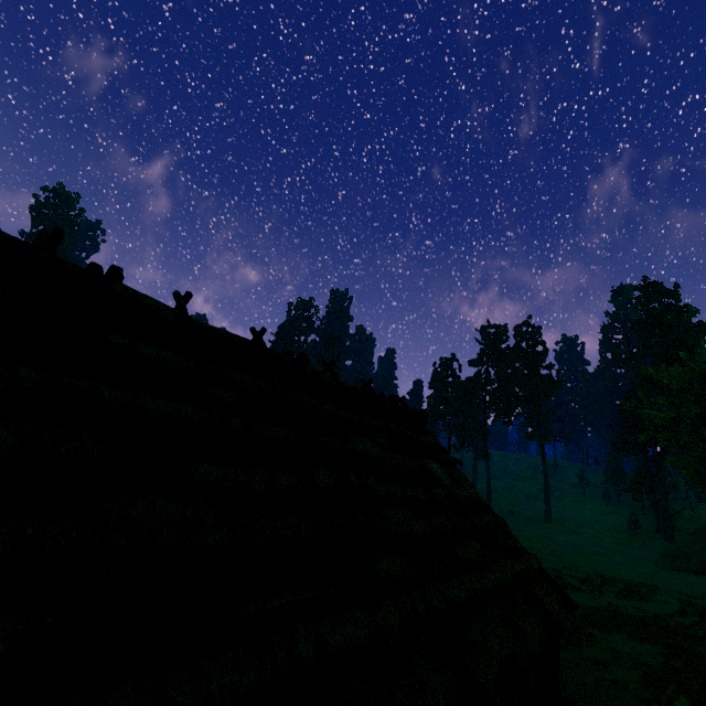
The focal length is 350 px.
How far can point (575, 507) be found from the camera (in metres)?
71.4

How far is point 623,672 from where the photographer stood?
10.6 m

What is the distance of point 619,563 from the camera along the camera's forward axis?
3497cm

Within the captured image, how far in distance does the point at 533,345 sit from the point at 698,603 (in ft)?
168

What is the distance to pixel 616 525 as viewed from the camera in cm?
5897

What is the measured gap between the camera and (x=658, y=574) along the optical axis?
32438mm

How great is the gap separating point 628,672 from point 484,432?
5669 centimetres

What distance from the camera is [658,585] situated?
27.9 metres

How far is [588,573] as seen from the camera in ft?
95.4

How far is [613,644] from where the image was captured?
13.2m

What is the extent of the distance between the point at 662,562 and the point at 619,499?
151 ft

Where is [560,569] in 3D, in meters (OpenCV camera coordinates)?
(16.91, 17.63, 28.70)

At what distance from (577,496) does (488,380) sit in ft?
116

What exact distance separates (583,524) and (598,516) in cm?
979

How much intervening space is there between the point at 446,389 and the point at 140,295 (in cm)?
7184

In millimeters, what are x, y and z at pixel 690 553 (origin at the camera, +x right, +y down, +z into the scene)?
(33056, 19639, 34625)

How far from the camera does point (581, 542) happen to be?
144ft

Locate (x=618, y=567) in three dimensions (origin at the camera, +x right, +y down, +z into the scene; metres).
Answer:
(25.04, 20.25, 33.31)
